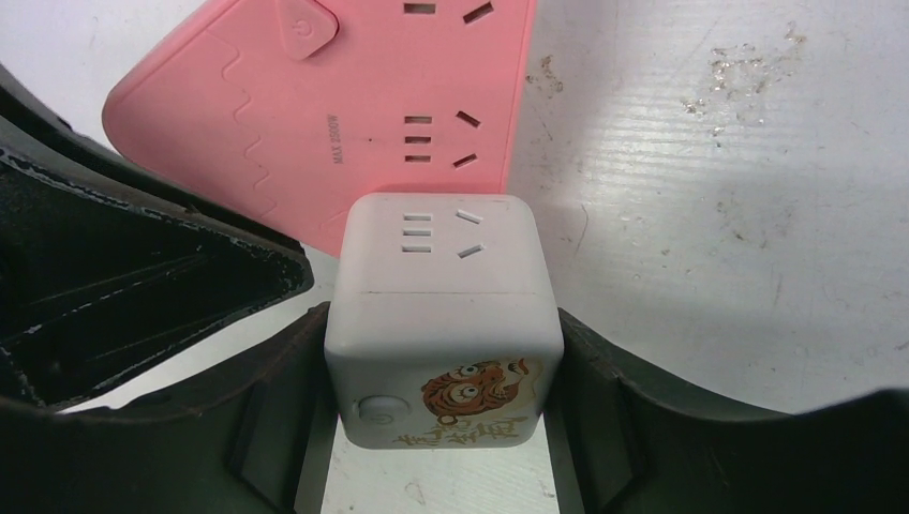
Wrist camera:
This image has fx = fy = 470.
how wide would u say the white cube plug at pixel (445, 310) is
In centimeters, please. 5.4 cm.
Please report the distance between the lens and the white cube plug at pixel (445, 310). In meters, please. 0.108 m.
